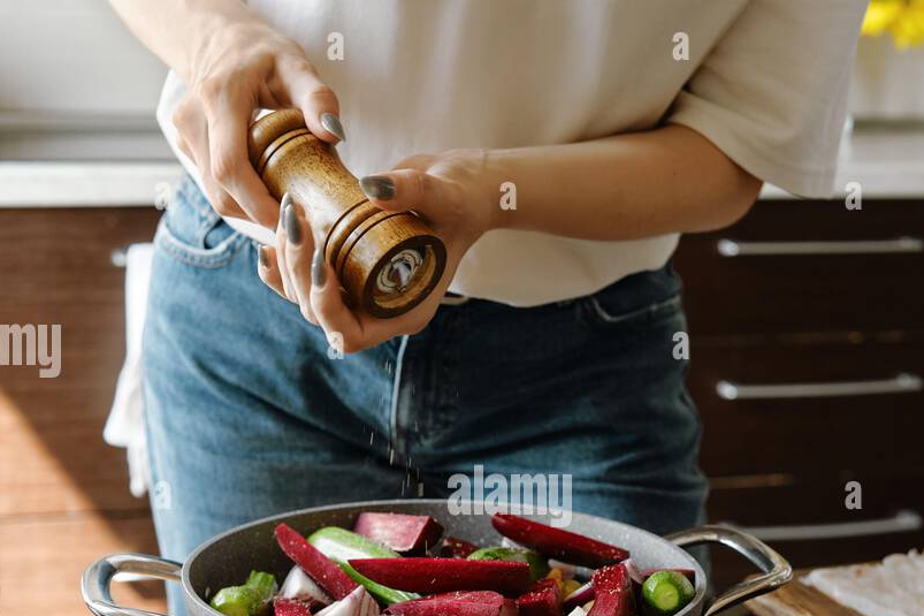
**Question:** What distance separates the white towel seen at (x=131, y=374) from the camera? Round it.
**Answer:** Approximately 219 cm.

